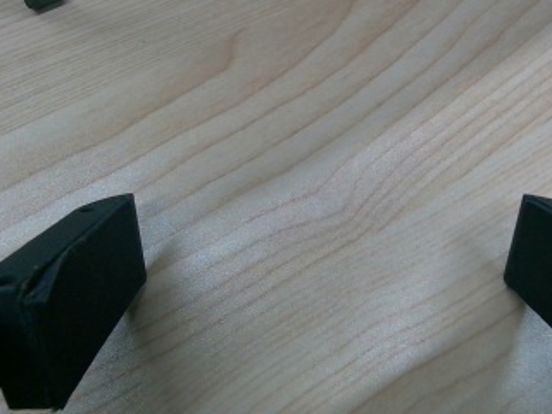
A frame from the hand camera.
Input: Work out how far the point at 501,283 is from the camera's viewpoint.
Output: Approximately 4.6 in.
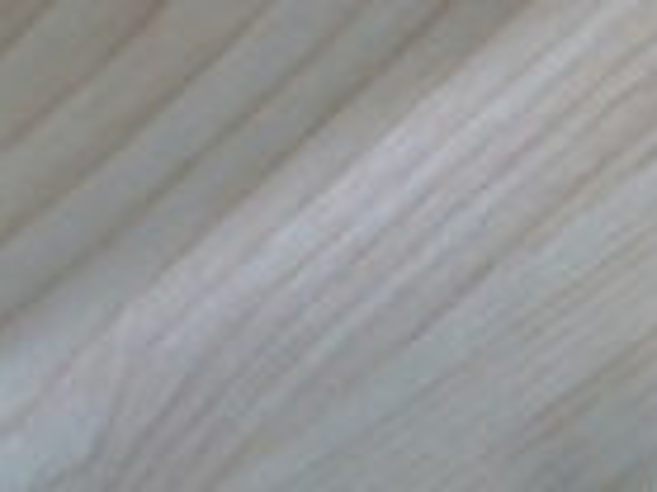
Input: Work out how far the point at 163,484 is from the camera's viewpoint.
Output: Approximately 5.1 in.
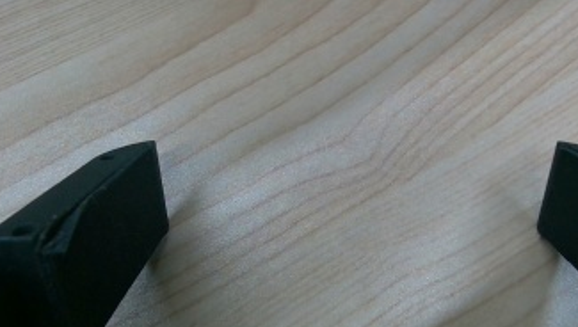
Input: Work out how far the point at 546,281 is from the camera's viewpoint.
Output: Approximately 4.3 in.
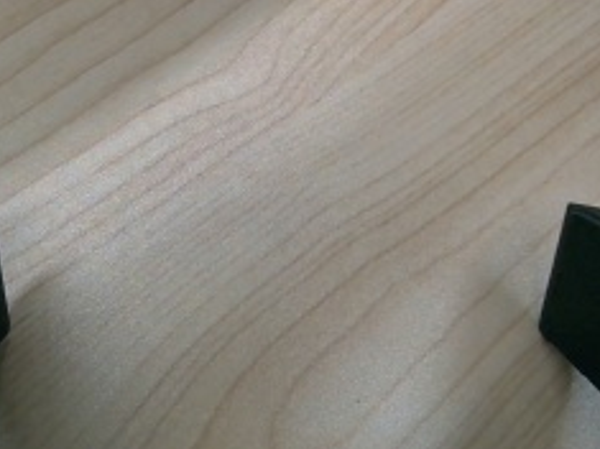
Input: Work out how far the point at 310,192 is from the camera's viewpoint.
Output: Approximately 5.1 in.
